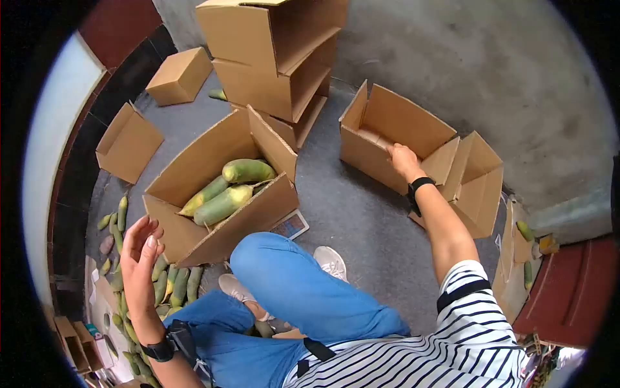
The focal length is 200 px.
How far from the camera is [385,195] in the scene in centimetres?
77.7

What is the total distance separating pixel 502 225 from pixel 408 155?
814mm

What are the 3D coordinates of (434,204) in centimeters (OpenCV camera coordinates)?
(20.8, 0.5, 33.5)

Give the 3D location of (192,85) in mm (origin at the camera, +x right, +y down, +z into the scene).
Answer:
(-765, -671, 810)

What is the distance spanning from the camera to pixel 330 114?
32.35 inches

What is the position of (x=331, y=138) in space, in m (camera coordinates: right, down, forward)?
(0.029, -0.266, 0.806)

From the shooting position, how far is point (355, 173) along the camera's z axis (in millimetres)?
790

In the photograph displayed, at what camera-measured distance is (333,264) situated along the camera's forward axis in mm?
649

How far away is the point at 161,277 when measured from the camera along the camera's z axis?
1.860 ft

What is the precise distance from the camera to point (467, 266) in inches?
8.58

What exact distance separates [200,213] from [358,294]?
0.43 metres

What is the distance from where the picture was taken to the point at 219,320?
0.37 metres

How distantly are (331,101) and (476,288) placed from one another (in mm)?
880

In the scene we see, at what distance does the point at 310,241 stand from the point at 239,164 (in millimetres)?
385

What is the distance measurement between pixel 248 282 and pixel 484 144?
2.784 feet

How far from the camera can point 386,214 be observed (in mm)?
755

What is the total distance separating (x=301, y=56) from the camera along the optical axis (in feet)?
1.36
